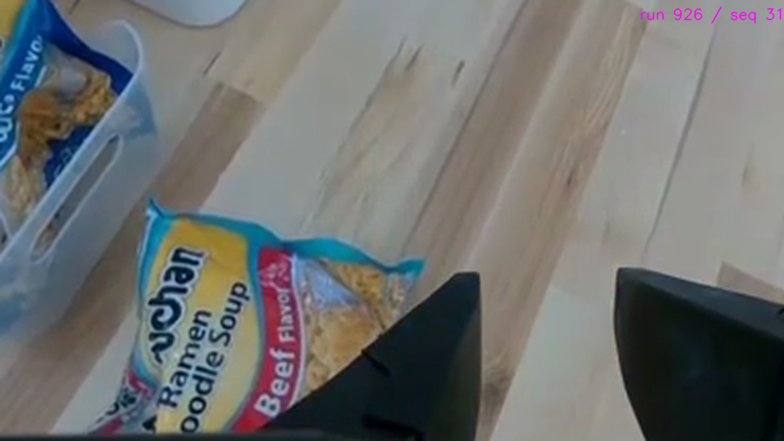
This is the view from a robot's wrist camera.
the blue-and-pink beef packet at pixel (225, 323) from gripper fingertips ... 19.1 centimetres
